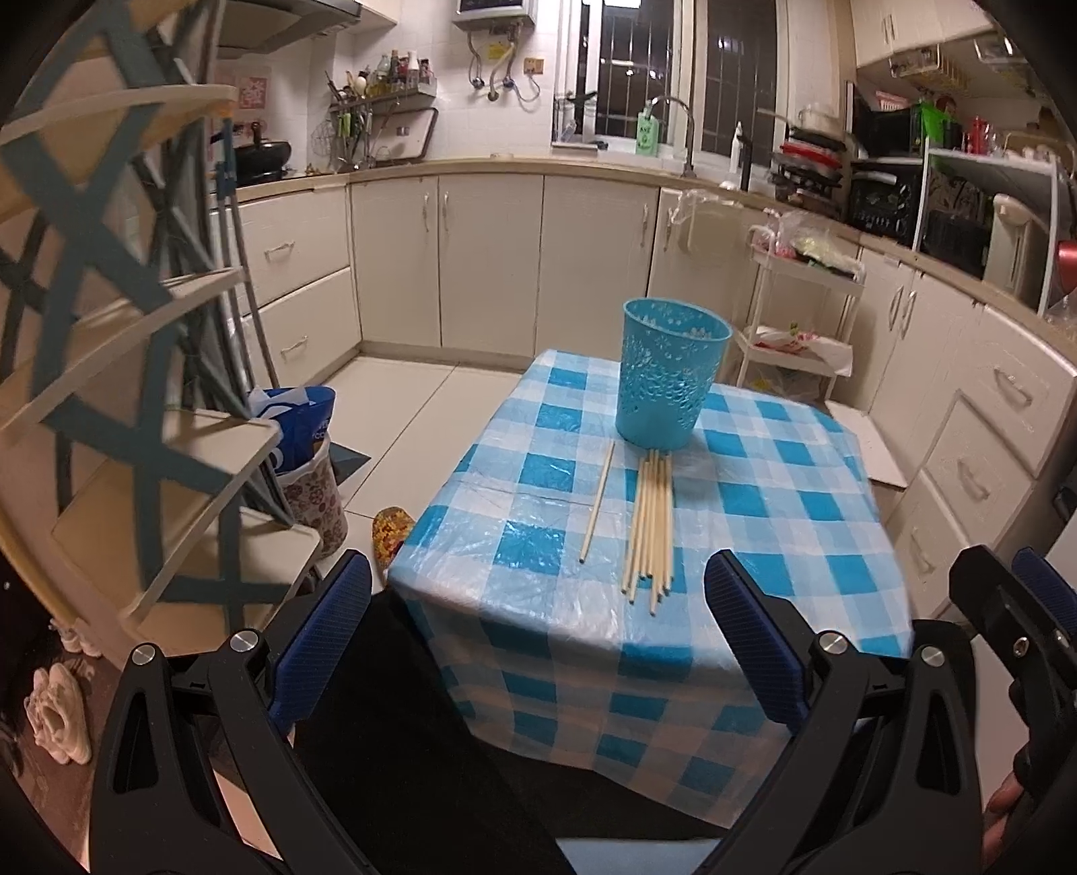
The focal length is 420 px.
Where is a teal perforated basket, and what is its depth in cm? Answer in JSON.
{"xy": [674, 344], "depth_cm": 40.6}
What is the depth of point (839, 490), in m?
0.44
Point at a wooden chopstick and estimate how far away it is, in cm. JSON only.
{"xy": [604, 475], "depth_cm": 44.9}
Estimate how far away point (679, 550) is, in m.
0.36
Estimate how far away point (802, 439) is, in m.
0.53
